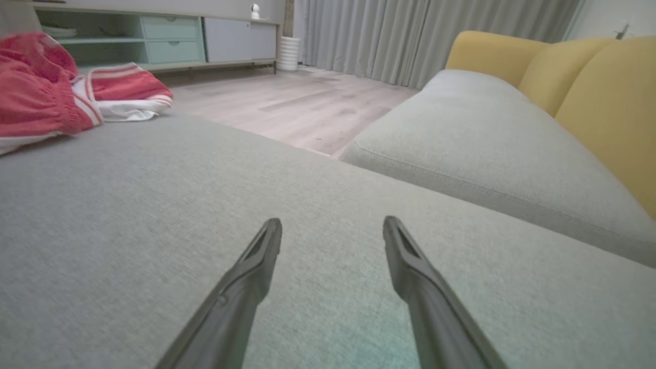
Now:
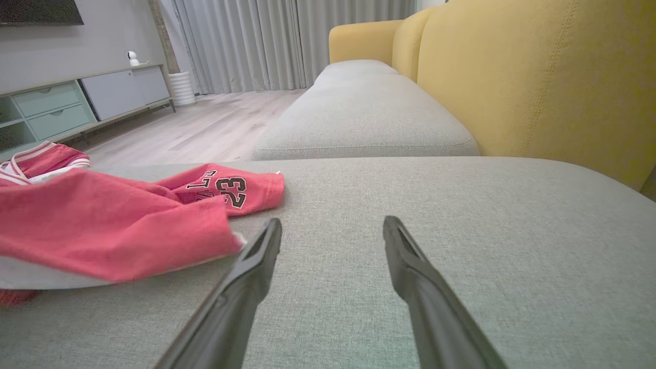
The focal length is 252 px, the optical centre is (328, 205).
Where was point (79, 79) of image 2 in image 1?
[202, 17]
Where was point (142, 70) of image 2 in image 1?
[260, 25]
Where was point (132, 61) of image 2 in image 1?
[253, 14]
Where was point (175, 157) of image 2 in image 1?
[261, 118]
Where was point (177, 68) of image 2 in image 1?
[291, 33]
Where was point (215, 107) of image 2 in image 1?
[313, 81]
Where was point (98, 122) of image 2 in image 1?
[206, 62]
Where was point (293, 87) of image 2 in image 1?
[394, 82]
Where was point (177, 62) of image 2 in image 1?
[292, 26]
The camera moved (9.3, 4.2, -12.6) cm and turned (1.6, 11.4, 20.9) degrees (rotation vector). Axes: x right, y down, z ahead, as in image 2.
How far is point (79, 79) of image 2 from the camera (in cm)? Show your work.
Match in image 1: (202, 17)
Lens distortion: too large to triangulate
Depth by eye ≈ 174.6 cm
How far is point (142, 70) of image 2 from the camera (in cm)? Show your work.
Match in image 1: (260, 25)
Lens distortion: small
Without the rotation = (260, 25) rotated by (-1.6, -11.4, -20.9) degrees = (139, 66)
Shift in y = 66 - 70 = -4 px, too small to triangulate
Depth by eye ≈ 231.0 cm
